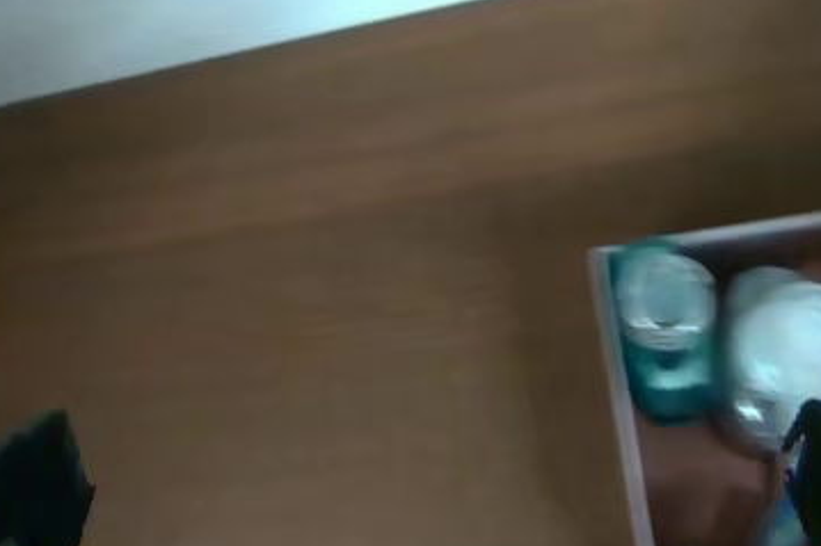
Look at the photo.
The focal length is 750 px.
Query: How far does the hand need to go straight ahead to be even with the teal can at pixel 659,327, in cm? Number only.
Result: 16.0
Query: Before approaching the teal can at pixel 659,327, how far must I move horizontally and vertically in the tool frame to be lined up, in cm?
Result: 8.1 to the right / 10.3 down
